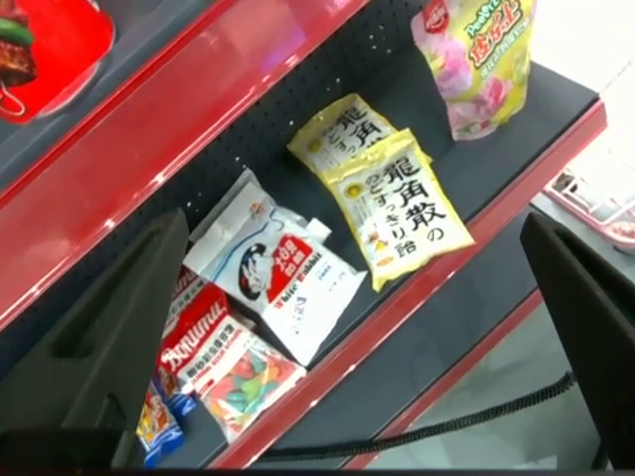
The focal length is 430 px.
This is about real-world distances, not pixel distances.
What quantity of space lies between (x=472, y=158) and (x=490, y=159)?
21 mm

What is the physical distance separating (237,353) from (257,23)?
42.6 centimetres

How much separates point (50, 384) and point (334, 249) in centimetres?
50.6

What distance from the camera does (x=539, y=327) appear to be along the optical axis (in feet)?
2.950

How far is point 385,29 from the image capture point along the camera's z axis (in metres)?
0.653

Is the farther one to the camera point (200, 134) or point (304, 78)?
point (304, 78)

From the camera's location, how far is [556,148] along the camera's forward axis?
0.550 m

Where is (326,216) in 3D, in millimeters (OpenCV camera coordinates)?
(12, -29, 604)

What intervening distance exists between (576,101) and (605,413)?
0.579 meters

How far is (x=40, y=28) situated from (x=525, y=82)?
55.5 cm

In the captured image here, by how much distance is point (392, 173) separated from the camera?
577 mm

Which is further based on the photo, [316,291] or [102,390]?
[316,291]

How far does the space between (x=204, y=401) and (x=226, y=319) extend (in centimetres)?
10.6

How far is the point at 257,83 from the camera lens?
0.658 feet

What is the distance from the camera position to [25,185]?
182mm

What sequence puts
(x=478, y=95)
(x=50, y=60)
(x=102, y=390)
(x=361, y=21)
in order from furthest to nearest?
(x=361, y=21) → (x=478, y=95) → (x=50, y=60) → (x=102, y=390)

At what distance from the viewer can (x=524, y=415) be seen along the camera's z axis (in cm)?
84.2

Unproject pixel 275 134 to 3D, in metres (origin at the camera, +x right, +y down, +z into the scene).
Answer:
(-0.061, -0.153, 0.655)

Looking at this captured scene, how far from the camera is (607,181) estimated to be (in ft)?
3.235

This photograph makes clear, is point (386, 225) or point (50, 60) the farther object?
point (386, 225)

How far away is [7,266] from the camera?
0.191 metres

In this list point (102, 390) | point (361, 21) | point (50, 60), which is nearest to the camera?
point (102, 390)

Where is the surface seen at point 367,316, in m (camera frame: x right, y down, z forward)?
(0.061, 0.097, 0.532)
